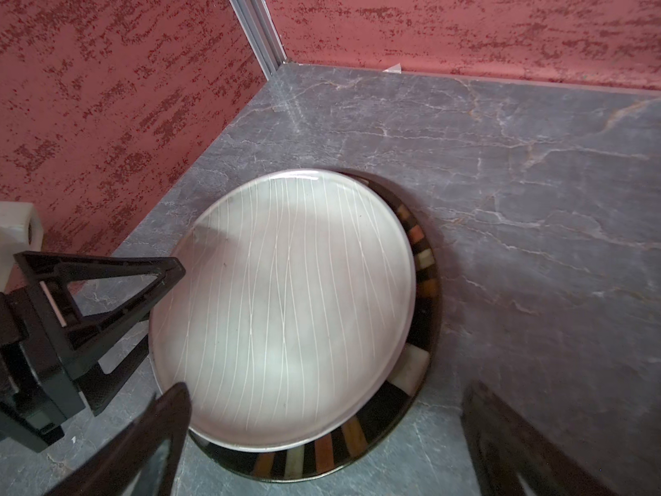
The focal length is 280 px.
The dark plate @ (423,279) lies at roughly 0.193 m from the camera.
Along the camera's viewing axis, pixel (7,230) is 0.174 m out.
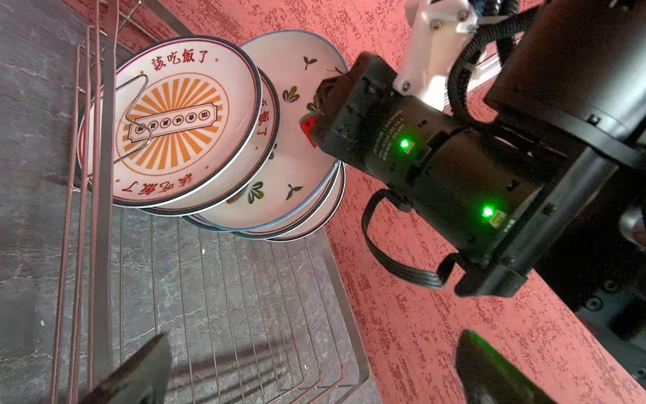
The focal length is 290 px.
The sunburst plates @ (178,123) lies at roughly 0.264 m from the camera.
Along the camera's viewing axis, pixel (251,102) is 0.253 m out.
